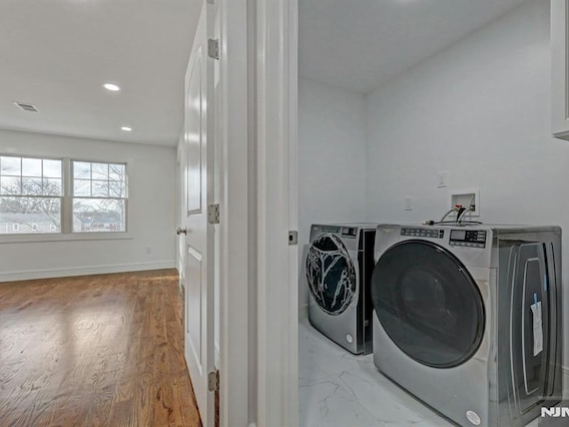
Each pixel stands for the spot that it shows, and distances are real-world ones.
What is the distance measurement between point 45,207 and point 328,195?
4540 millimetres

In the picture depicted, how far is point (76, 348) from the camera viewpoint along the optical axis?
7.00 ft

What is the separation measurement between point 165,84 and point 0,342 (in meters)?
2.59

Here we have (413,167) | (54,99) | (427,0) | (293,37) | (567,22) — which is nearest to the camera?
(293,37)

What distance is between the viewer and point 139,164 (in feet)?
16.9

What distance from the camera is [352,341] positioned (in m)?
2.05

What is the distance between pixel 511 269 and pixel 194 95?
1.78 m

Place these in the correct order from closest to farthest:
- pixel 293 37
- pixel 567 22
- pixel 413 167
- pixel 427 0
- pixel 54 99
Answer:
pixel 293 37 → pixel 567 22 → pixel 427 0 → pixel 413 167 → pixel 54 99

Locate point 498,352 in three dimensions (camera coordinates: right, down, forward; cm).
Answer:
(91, 59, 125)

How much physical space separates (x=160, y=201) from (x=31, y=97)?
2.46 metres

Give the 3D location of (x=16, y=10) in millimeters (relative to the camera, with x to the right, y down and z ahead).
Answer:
(-1732, -1311, 1861)

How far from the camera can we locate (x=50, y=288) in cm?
389

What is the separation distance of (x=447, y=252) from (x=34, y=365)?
2.60 m

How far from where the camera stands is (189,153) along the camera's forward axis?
186 cm

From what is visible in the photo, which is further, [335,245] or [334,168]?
[334,168]

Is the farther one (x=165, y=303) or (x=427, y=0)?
(x=165, y=303)

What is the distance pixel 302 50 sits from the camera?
7.69 feet

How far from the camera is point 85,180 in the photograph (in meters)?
4.82

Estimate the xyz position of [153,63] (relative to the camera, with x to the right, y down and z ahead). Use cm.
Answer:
(-113, -130, 251)

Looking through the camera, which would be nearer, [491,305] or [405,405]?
[491,305]

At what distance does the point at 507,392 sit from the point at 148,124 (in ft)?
14.9

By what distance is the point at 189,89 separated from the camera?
1.83 meters

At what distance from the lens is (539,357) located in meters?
1.42
